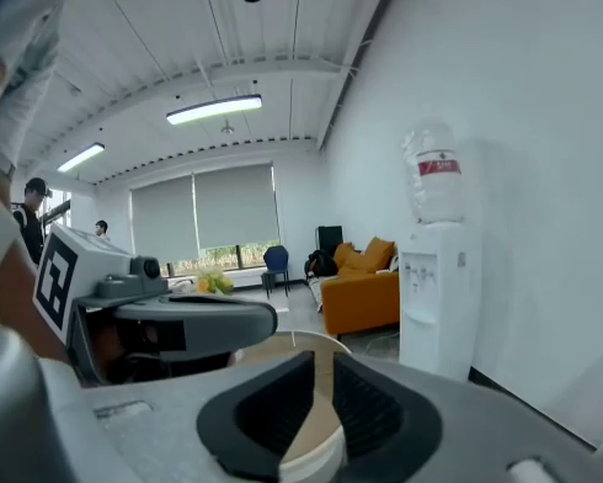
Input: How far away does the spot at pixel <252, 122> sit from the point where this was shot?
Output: 296 cm
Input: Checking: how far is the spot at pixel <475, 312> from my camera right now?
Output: 60 cm
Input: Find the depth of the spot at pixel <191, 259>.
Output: 378 cm
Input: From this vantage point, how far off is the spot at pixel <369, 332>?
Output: 146 cm
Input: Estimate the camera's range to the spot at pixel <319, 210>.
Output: 385 cm
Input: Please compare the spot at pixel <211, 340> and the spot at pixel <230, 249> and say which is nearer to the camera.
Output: the spot at pixel <211, 340>
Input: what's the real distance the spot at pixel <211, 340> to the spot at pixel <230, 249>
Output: 406 cm
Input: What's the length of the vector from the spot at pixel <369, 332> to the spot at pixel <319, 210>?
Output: 281 cm
